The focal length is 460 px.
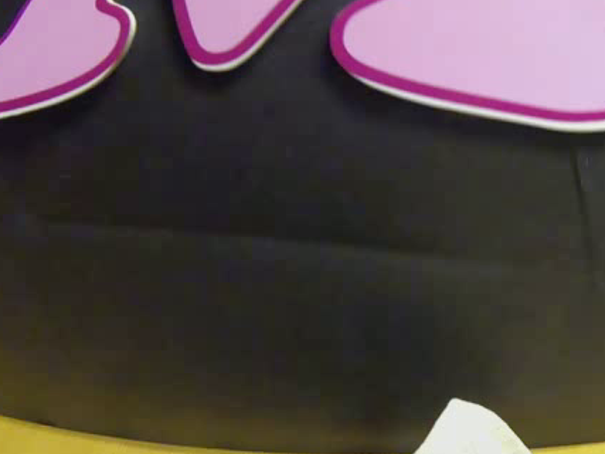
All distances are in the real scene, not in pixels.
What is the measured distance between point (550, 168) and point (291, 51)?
136mm

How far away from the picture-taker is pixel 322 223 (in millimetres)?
226

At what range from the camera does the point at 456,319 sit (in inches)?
9.48

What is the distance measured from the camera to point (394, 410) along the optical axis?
0.963 feet

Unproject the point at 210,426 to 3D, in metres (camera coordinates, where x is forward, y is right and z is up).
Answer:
(0.324, -0.086, -0.162)

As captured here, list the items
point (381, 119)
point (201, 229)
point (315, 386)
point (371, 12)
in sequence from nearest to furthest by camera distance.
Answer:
point (371, 12)
point (381, 119)
point (201, 229)
point (315, 386)

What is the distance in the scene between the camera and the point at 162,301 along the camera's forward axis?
0.869 feet

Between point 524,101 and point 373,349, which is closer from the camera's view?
point 524,101

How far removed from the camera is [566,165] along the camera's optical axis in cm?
18.8

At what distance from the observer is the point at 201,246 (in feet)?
0.790

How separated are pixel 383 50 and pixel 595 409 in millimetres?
331

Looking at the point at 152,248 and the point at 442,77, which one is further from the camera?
the point at 152,248

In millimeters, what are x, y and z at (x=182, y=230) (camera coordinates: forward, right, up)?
(238, -65, 1)

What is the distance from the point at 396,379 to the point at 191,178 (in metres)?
0.189

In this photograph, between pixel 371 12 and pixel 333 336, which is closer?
pixel 371 12

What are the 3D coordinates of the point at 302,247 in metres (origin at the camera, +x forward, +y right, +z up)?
(0.234, 0.000, -0.012)

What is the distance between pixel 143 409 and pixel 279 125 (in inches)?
10.28

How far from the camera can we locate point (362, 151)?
20.5 centimetres

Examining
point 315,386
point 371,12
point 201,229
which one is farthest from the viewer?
point 315,386

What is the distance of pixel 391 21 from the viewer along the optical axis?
172 millimetres

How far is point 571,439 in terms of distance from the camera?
0.297m

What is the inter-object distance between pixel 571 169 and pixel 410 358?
0.160m

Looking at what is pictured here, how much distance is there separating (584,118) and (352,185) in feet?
0.367
